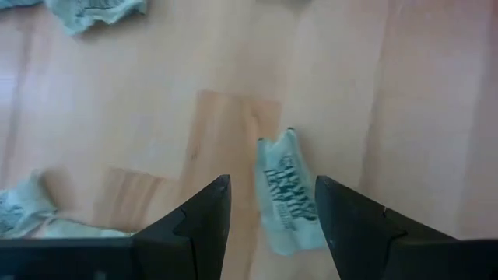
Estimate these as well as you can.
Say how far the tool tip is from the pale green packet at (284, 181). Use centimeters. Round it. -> 1 cm
